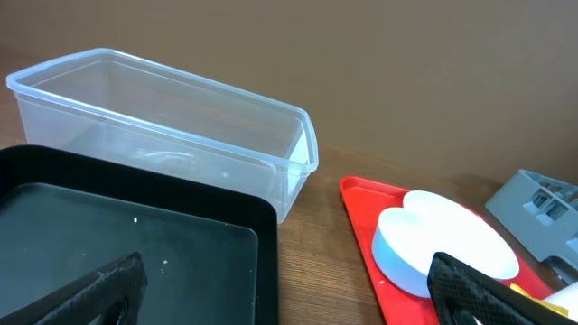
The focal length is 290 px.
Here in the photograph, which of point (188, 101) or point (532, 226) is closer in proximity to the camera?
point (188, 101)

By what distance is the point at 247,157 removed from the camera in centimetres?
29.9

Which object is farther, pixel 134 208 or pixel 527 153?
pixel 527 153

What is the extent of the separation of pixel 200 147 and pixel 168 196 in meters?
0.07

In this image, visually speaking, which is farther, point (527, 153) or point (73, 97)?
point (527, 153)

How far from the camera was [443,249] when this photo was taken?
1.415 ft

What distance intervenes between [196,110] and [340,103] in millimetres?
287

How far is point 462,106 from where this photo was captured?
1.967ft

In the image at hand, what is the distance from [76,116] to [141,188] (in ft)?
0.29

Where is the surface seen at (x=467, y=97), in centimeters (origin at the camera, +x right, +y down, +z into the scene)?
(36.0, -13.3, 59.0)

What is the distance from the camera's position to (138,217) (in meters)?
0.30

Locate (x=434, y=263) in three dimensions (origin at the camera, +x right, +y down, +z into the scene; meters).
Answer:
(0.046, 0.032, 0.092)

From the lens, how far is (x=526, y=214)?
1.788 ft

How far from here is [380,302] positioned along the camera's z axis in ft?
1.02

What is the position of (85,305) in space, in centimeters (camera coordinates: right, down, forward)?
(-4.8, 3.3, 6.8)

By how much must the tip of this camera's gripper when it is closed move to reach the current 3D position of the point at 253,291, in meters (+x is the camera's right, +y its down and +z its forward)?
(-0.034, 0.087, 0.181)

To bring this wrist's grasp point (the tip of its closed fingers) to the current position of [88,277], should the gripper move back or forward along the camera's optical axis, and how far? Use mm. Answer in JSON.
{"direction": "back", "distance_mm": 23}

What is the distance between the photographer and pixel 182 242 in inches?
11.63

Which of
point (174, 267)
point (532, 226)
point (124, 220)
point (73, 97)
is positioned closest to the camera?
point (174, 267)

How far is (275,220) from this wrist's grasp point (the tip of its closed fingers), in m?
0.22

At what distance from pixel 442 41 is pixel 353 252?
422 millimetres

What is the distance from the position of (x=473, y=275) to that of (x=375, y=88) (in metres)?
0.55

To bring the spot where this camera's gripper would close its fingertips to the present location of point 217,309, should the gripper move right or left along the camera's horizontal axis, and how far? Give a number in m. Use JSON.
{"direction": "left", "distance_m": 0.061}

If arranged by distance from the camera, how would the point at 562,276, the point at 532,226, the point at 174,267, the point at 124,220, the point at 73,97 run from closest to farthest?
the point at 174,267, the point at 124,220, the point at 73,97, the point at 562,276, the point at 532,226

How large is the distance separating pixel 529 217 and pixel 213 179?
58.1cm

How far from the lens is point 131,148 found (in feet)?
0.96

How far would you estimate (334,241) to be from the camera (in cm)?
37.7
